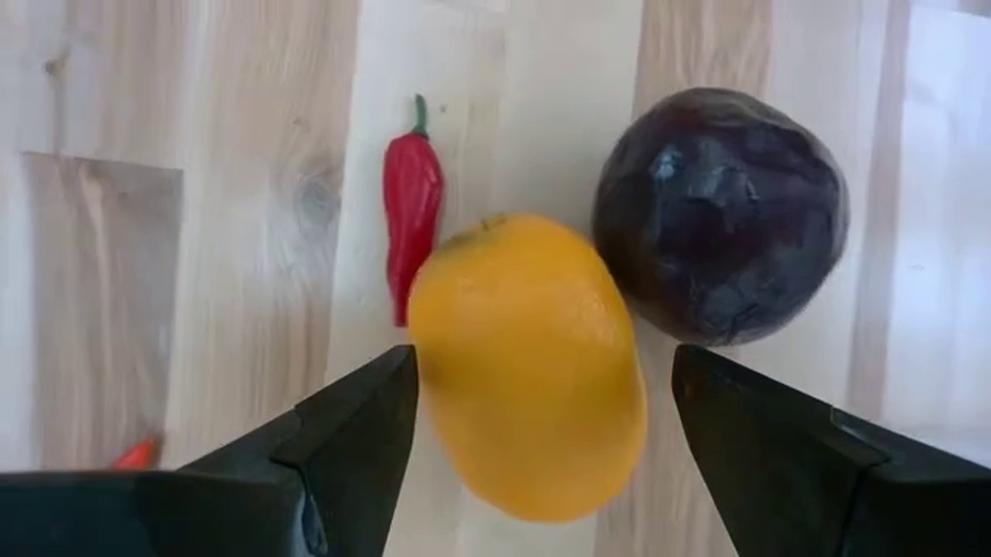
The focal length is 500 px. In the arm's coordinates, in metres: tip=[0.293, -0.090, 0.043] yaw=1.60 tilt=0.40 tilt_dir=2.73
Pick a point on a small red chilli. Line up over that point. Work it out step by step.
Small red chilli: pixel (412, 201)
Where the gripper would land: (546, 371)
Offset right in the image ~ -0.029 m
Offset up in the image ~ 0.043 m
Image right, in the arm's axes = (cos(yaw), sin(yaw)) = (cos(1.60), sin(1.60)) = (-0.029, 1.000)
Image up, in the arm's axes = (-sin(yaw), cos(yaw)) = (-1.000, -0.029)
Move = offset right * image right + offset up * image up = -0.029 * (-0.029, 1.000) + 0.043 * (-1.000, -0.029) = (-0.042, -0.030) m
Goal = tip + move = (0.293, -0.090) + (-0.042, -0.030) = (0.251, -0.120) m
Length of the move = sqrt((-0.042)**2 + (-0.030)**2) = 0.052 m
Already lined up (within 0.02 m)? 0.052 >= 0.02, so no
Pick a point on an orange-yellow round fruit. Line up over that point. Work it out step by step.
Orange-yellow round fruit: pixel (527, 364)
Where the gripper would land: (546, 371)
Offset right in the image ~ -0.005 m
Offset up in the image ~ 0.001 m
Image right, in the arm's axes = (cos(yaw), sin(yaw)) = (cos(1.60), sin(1.60)) = (-0.029, 1.000)
Image up, in the arm's axes = (-sin(yaw), cos(yaw)) = (-1.000, -0.029)
Move = offset right * image right + offset up * image up = -0.005 * (-0.029, 1.000) + 0.001 * (-1.000, -0.029) = (-0.001, -0.005) m
Goal = tip + move = (0.293, -0.090) + (-0.001, -0.005) = (0.292, -0.095) m
Length of the move = sqrt((-0.001)**2 + (-0.005)**2) = 0.005 m
Already lined up (within 0.02 m)? 0.005 < 0.02, so yes
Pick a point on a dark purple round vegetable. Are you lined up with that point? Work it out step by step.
Dark purple round vegetable: pixel (720, 209)
Where the gripper would land: (546, 371)
Offset right in the image ~ 0.039 m
Offset up in the image ~ 0.035 m
Image right, in the arm's axes = (cos(yaw), sin(yaw)) = (cos(1.60), sin(1.60)) = (-0.029, 1.000)
Image up, in the arm's axes = (-sin(yaw), cos(yaw)) = (-1.000, -0.029)
Move = offset right * image right + offset up * image up = 0.039 * (-0.029, 1.000) + 0.035 * (-1.000, -0.029) = (-0.036, 0.038) m
Goal = tip + move = (0.293, -0.090) + (-0.036, 0.038) = (0.257, -0.052) m
Length of the move = sqrt((-0.036)**2 + 0.038**2) = 0.052 m
Lined up (within 0.02 m)? 0.052 >= 0.02, so no
